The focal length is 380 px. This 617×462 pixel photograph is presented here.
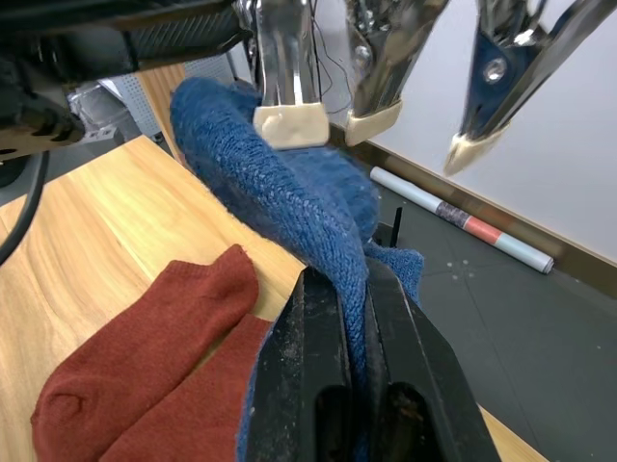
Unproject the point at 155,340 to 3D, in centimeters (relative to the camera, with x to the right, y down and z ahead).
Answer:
(-11.3, 8.3, 27.7)

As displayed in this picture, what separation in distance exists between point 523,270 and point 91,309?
1.039 m

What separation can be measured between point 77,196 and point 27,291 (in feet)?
0.422

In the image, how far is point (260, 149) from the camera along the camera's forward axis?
0.083 m

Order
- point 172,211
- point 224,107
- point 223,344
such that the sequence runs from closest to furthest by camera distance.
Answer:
1. point 224,107
2. point 223,344
3. point 172,211

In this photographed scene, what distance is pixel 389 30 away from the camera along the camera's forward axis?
0.337 feet

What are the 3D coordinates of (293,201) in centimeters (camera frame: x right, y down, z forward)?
(-0.3, -0.6, 7.9)

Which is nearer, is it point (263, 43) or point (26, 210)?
point (263, 43)

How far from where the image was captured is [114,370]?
0.261 metres

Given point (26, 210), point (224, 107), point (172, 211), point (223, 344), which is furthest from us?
point (172, 211)

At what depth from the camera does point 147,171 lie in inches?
17.38

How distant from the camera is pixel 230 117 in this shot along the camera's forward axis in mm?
86

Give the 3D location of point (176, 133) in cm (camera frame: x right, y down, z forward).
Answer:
(-3.4, -2.4, 9.6)

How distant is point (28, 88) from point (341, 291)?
3.48 inches

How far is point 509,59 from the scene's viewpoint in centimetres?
9.8

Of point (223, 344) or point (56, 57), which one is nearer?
point (56, 57)

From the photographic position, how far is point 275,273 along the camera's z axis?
317 mm

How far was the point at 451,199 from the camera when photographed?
1173 millimetres

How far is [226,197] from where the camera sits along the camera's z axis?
9.4 cm

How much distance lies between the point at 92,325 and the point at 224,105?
28.8cm

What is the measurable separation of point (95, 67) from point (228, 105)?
0.048 m

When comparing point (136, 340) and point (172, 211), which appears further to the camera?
point (172, 211)
